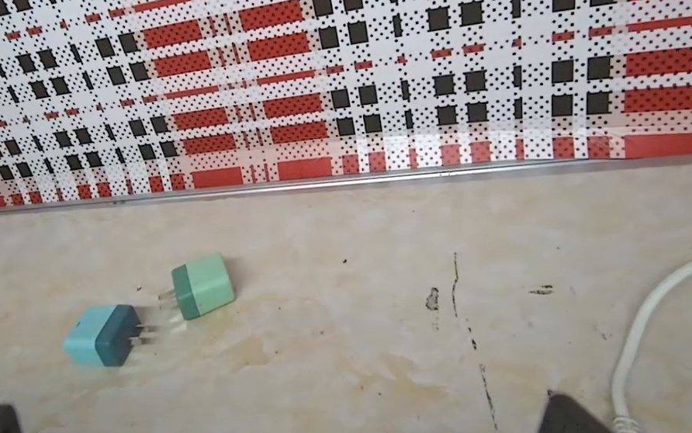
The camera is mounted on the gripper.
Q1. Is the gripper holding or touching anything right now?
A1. No, it doesn't appear to be holding or touching anything.

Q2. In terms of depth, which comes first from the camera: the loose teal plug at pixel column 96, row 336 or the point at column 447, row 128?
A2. The loose teal plug at pixel column 96, row 336.

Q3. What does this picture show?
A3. It shows two small pastel plugs and part of a white cable on a marked beige surface, beside a red, black and white patterned covering.

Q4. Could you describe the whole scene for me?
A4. Two small plug adapters, one light blue and one mint green, lie on a beige, marbled surface with dark scuffs and marks. A white cable curves in at the right. Along the top is a covering patterned with red and black blocks and dots on white.

